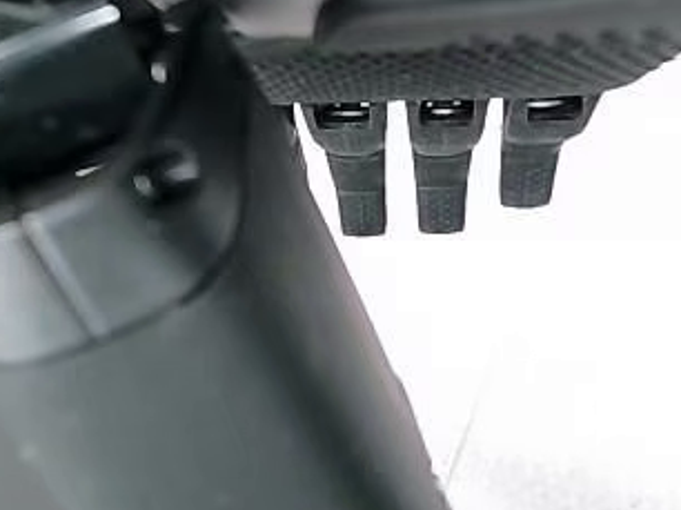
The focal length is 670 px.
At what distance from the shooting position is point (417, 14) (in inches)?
2.48

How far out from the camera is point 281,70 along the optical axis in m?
0.084

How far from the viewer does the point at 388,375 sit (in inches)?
2.95

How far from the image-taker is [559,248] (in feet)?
1.944

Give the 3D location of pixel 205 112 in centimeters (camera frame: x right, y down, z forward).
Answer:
(-1.1, -1.2, 5.8)

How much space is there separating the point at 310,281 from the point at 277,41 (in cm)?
2.5

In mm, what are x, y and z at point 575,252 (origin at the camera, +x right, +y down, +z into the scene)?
(206, -2, 585)

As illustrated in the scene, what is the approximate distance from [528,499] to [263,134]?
61.6 cm

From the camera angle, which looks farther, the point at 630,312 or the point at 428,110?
the point at 630,312

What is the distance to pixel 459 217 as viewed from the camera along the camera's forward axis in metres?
0.178

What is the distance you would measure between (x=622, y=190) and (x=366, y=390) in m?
0.555

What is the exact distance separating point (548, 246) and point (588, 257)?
0.036 m

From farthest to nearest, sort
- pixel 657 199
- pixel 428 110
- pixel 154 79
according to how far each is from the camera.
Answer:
pixel 657 199
pixel 428 110
pixel 154 79

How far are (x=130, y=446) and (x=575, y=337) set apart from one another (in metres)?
0.574

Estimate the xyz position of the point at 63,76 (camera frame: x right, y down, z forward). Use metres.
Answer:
(-0.023, -0.015, 0.057)

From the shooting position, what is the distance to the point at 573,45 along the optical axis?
0.080 metres

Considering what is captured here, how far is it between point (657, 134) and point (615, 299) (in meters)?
0.139

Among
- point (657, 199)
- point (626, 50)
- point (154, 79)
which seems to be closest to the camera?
point (154, 79)

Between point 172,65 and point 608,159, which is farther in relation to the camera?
point 608,159

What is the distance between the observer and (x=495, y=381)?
2.043 feet

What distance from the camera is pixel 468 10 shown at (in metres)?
0.063

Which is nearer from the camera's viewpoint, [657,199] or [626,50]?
[626,50]

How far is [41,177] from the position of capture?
5.9 centimetres
